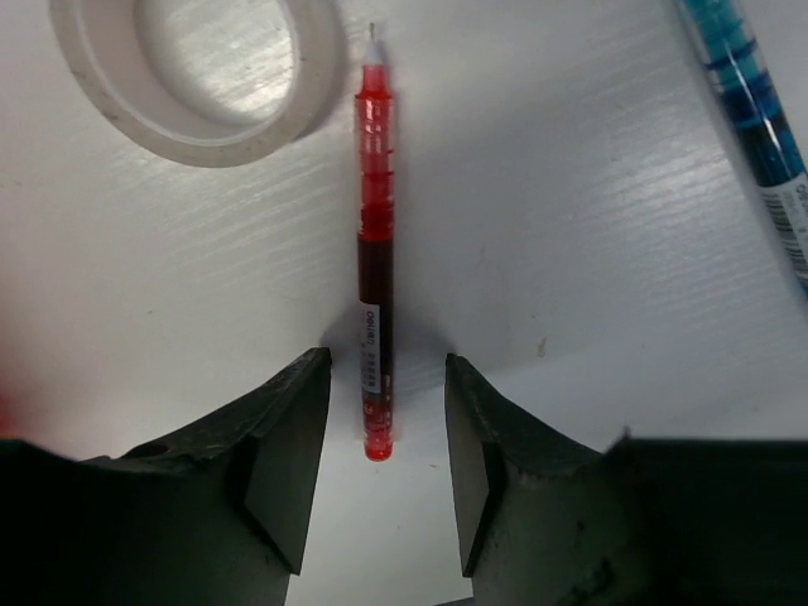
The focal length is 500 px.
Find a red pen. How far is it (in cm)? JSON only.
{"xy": [374, 100], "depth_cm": 11.1}
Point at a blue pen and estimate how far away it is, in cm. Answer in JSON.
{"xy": [722, 37], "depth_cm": 10.2}
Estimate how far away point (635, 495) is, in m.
0.033
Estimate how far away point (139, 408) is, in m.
0.165
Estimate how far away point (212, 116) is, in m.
0.117
